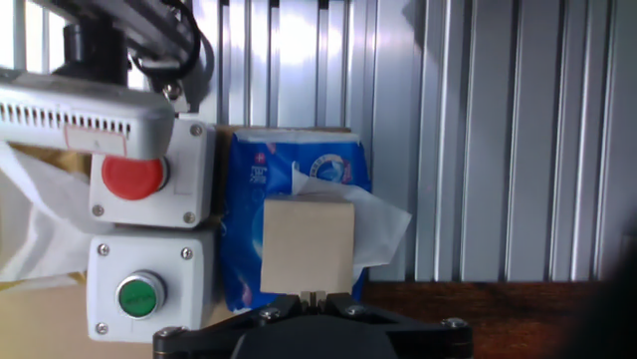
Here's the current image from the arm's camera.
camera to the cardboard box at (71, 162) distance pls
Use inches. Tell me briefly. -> The depth is 13.2in.
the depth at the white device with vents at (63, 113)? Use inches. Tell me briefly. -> About 7.1in.
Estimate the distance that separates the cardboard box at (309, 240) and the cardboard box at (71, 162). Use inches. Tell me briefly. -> Roughly 7.5in.
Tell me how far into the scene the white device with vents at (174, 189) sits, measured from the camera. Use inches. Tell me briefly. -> Estimated at 11.5in.
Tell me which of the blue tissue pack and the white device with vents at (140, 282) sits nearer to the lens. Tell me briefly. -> The nearer one is the white device with vents.
